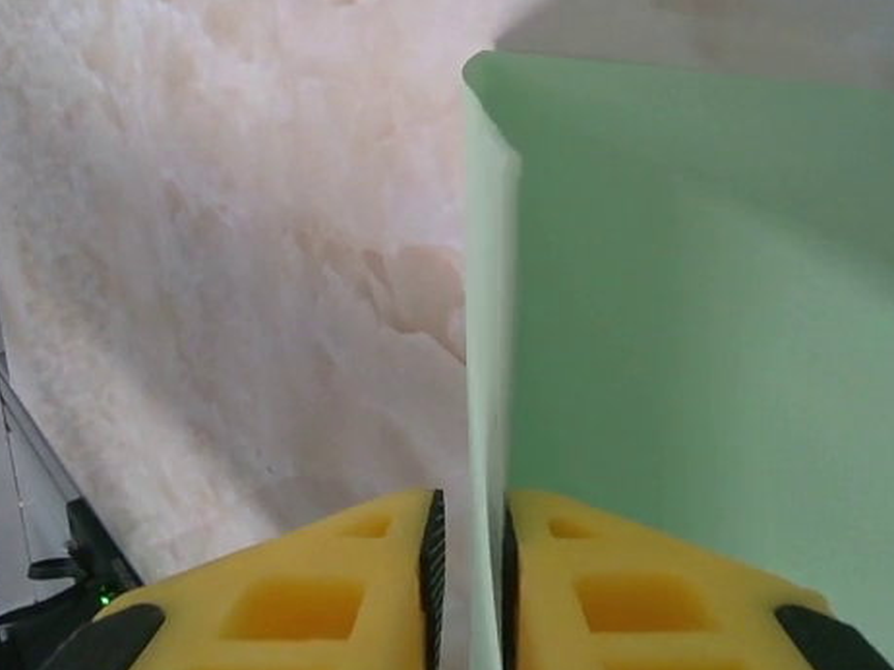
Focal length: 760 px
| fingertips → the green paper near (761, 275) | 63 mm. |
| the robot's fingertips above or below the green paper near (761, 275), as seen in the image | Below. |
